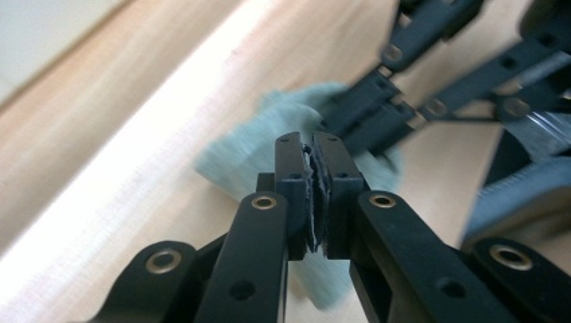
Between pixel column 96, row 284 and pixel column 249, row 57, the one more in the foreground is pixel column 96, row 284.
Pixel column 28, row 175 has a depth from the camera of 12.3 cm.
From the look of it, pixel column 517, row 65 is 8.9 cm from the camera.
Measured in 3D, the distance from pixel column 249, row 57 to pixel column 28, row 175 is 11.6 cm.
Measured point to point, pixel column 96, row 284 and pixel column 336, row 58 are 16.4 cm apart.
From where the picture was taken, pixel column 336, row 58 is about 17.3 cm away.
